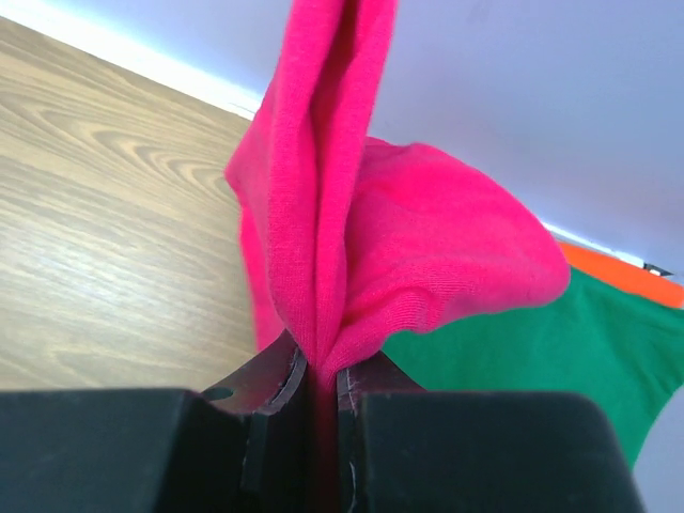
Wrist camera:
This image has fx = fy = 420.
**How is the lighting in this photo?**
Bright, with a pale glare

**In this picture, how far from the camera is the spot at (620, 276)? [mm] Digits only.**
319

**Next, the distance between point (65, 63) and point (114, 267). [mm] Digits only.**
183

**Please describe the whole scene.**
A dark gripper is pinching a bright pink piece of fabric, which bunches up and folds above the jaws. Behind it are a wood-grain surface on the left, a pale bluish-white area at the top, and green fabric on the right. A strip of orange shows along the top edge of the green fabric.

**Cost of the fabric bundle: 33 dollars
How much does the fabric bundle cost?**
33 dollars

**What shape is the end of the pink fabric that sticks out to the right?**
Rounded, like a blunt lobe

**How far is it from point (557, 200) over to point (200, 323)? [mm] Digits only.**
299

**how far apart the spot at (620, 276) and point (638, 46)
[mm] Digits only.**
187

